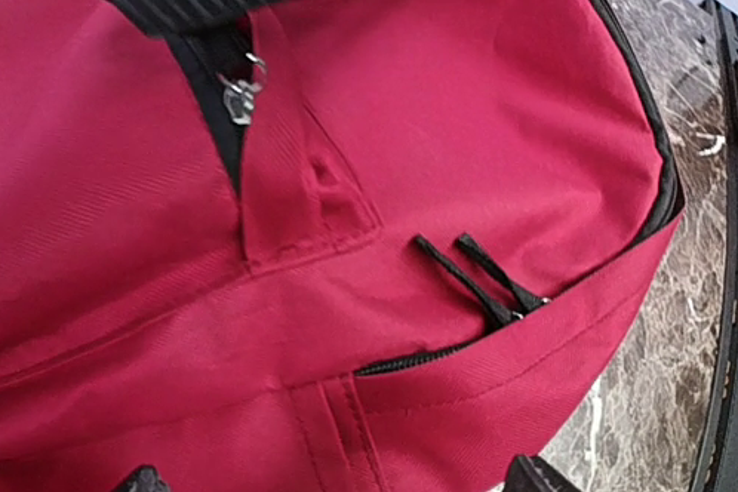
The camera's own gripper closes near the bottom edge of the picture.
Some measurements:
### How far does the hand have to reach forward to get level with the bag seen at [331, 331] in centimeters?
Approximately 6.0cm.

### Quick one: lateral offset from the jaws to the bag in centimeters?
Roughly 0.2cm left.

